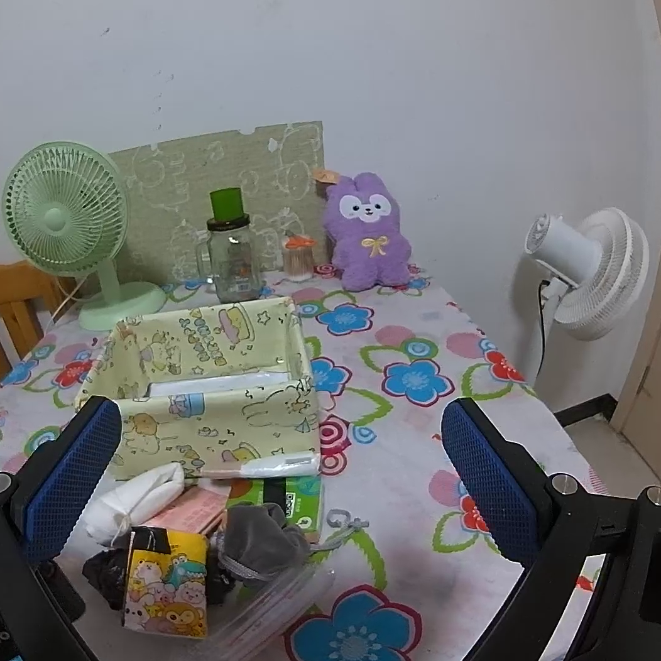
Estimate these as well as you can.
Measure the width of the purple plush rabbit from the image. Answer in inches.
around 4.6 inches

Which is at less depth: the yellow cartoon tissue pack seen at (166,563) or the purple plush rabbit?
the yellow cartoon tissue pack

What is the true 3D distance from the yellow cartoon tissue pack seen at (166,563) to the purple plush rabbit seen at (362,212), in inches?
around 22.9 inches

